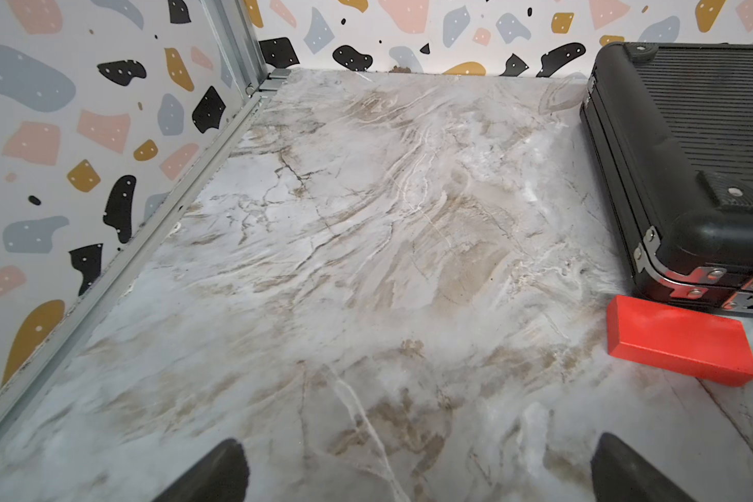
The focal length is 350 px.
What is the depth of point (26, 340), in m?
0.239
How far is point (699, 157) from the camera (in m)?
0.181
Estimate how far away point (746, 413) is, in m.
0.162
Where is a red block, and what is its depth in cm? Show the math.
Pixel: (686, 342)
Edges: (676, 371), (689, 310)
Apparent size = sqrt((689 - 676)^2 + (371 - 310)^2) = 62 px
Actual size ≈ 3.0 cm
Distance from the camera = focal length * actual size / apparent size = 350 * 3.0 / 62 = 16.9 cm
